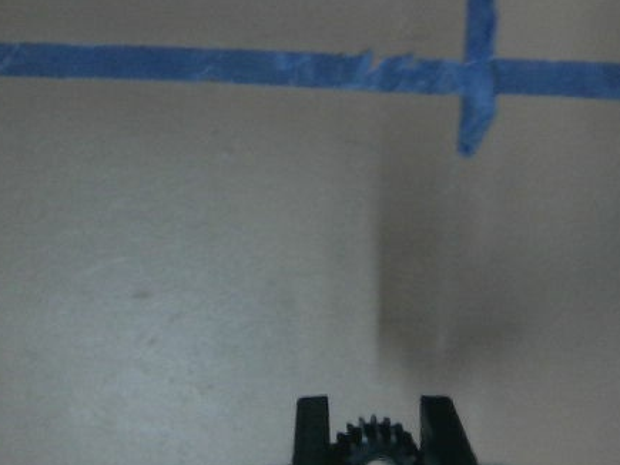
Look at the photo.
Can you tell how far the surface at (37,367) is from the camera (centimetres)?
20.8
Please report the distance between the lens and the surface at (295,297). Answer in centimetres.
19.6
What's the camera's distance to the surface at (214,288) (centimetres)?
19.8
